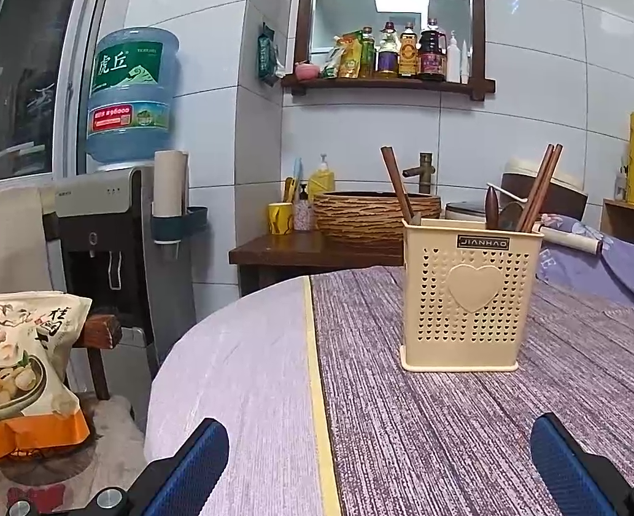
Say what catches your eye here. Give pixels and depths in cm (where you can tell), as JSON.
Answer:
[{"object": "round table", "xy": [442, 479], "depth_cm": 22.1}, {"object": "yellow band", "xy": [329, 467]}, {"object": "water dispenser", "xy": [129, 216]}, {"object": "woven basket", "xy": [363, 214], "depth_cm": 98.7}, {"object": "cream perforated utensil holder", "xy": [470, 295], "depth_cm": 34.9}, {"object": "snack bag", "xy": [21, 368]}]

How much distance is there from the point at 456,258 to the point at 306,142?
1.170 metres

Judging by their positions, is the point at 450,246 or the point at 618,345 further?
the point at 618,345

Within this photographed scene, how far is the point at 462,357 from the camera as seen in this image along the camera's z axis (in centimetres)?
36.9

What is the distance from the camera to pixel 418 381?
1.176 ft

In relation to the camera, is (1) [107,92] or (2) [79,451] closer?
(2) [79,451]

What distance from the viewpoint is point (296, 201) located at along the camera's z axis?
1.353 metres

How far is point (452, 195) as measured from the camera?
52.25 inches

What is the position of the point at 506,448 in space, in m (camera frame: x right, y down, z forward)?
(0.146, 0.149, 0.241)

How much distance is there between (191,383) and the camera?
36.8cm

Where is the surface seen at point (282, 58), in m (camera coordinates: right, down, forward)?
(-0.158, -0.769, 1.306)

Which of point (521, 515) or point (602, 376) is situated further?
point (602, 376)

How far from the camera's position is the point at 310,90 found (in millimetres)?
1367

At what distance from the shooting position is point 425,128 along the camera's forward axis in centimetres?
130.1

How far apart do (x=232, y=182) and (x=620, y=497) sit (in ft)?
3.660

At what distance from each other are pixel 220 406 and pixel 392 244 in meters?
0.768

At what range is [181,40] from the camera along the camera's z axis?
3.358ft

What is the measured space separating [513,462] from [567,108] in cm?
143.3
